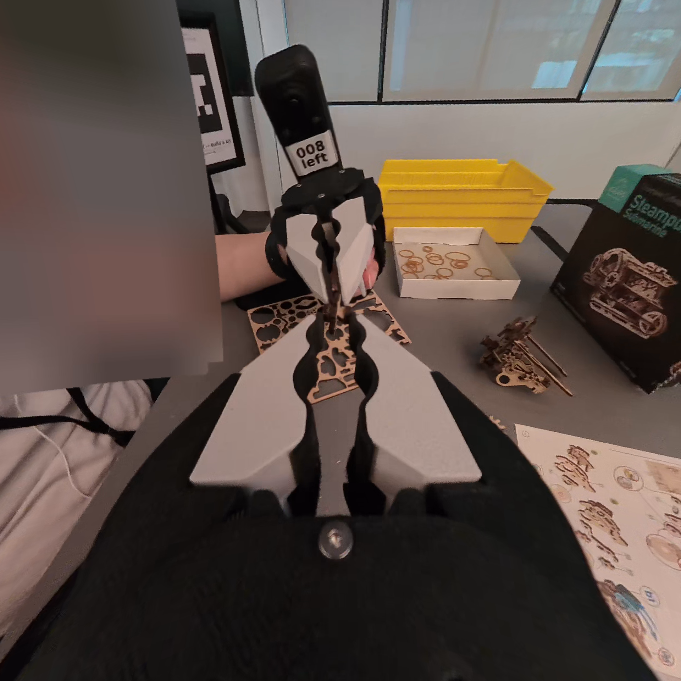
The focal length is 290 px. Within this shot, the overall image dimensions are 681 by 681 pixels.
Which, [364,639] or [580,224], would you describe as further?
[580,224]

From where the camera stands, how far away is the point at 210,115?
2.483 ft

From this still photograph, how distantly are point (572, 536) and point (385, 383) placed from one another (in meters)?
0.052

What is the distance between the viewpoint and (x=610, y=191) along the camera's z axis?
1.112 feet

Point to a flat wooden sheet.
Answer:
[385,325]

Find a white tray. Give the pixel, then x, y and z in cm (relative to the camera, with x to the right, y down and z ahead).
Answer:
(457, 291), at (17.4, -7.3, 42.6)

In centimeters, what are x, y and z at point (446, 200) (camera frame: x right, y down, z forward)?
(18.7, -24.8, 50.7)

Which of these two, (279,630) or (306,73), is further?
(306,73)

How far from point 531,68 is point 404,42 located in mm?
976

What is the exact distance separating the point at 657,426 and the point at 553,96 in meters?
3.096

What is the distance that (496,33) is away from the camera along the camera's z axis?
203.6 centimetres

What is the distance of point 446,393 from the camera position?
8.6 cm

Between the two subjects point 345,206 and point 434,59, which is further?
point 434,59

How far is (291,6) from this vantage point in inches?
79.67

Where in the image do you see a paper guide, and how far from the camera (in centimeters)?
(608, 516), 22.3 centimeters

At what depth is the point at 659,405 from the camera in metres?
0.296

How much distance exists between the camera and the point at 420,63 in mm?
2171

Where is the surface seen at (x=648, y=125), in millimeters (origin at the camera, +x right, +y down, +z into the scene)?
(2417, -1683, 2239)

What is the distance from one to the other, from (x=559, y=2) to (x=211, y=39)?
2662 millimetres

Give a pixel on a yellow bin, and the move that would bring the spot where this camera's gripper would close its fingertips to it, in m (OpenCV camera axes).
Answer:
(460, 199), offset (0.213, -0.235, 0.348)

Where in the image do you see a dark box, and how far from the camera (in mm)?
[619, 294], 330 mm

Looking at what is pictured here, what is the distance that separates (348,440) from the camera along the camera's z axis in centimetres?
27.7

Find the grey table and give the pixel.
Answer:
(460,331)
